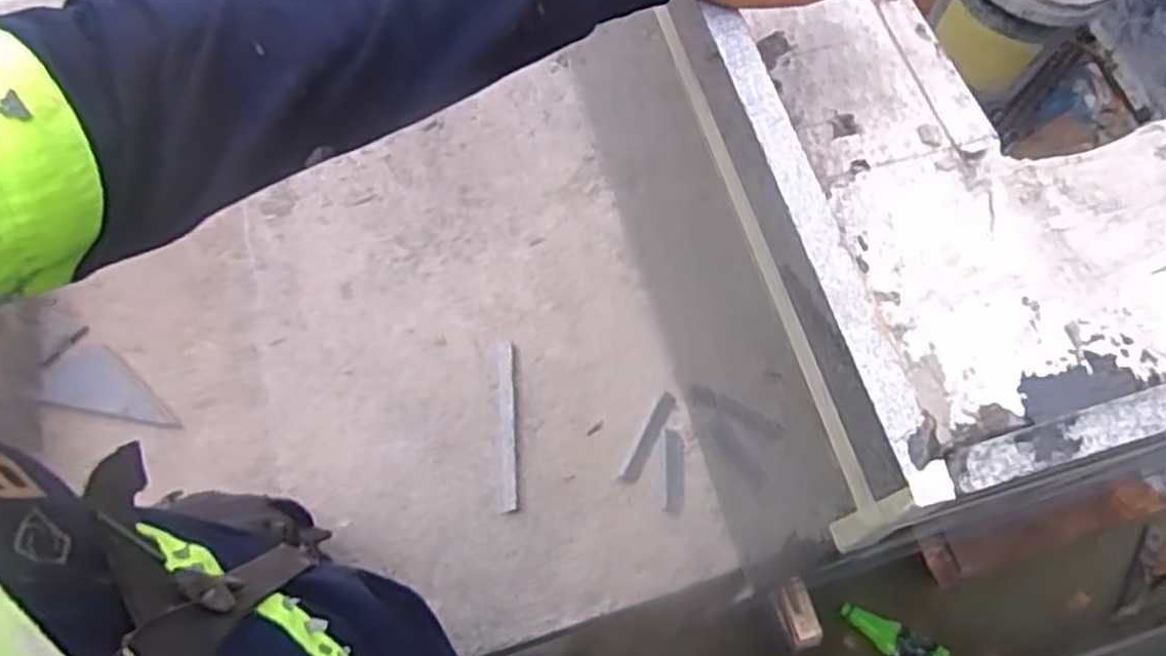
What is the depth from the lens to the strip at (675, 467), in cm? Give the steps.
Opposite edges: (675, 431), (674, 514)
Real span across the view ≈ 8.5 cm
Apparent span = sqrt((675 - 674)^2 + (514 - 431)^2) = 83 px
Focal length ≈ 780 px
Depth = focal length * real span / apparent span = 780 * 8.5 / 83 = 79.9 cm
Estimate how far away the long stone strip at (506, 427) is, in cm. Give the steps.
Opposite edges: (506, 342), (509, 513)
Real span across the view ≈ 17.8 cm
Apparent span = sqrt((509 - 506)^2 + (513 - 342)^2) = 171 px
Depth = focal length * real span / apparent span = 780 * 17.8 / 171 = 81.2 cm
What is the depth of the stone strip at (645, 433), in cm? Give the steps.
Opposite edges: (671, 393), (622, 482)
Real span across the view ≈ 10.4 cm
Apparent span = sqrt((671 - 622)^2 + (482 - 393)^2) = 102 px
Depth = focal length * real span / apparent span = 780 * 10.4 / 102 = 79.5 cm
